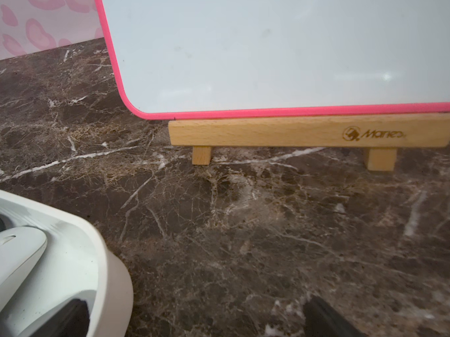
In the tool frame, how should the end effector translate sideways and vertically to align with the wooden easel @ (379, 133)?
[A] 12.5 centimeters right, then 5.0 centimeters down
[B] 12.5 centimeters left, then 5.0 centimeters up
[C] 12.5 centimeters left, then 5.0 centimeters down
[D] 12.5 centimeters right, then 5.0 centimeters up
D
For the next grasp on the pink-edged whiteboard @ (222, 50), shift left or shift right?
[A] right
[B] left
A
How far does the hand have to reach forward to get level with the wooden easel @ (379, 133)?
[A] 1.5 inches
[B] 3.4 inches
B
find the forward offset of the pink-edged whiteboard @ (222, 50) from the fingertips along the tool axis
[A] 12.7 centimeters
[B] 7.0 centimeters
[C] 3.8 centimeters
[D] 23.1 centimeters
A
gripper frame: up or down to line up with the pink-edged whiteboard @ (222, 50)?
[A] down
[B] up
B
